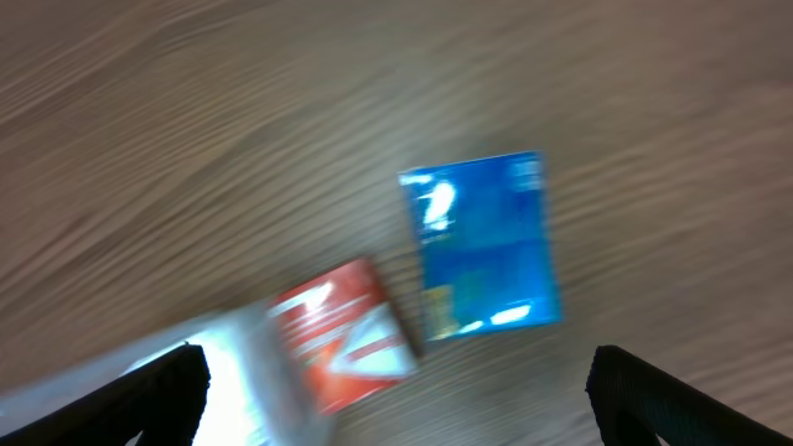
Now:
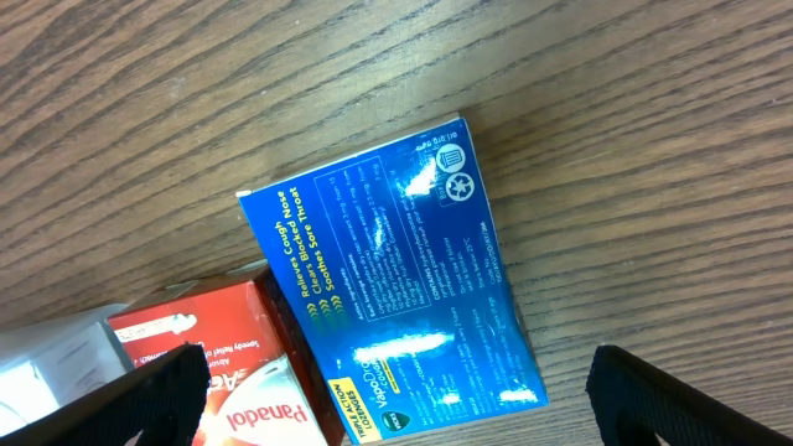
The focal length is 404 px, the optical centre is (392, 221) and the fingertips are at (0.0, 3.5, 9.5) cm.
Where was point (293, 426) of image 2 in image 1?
[390, 353]
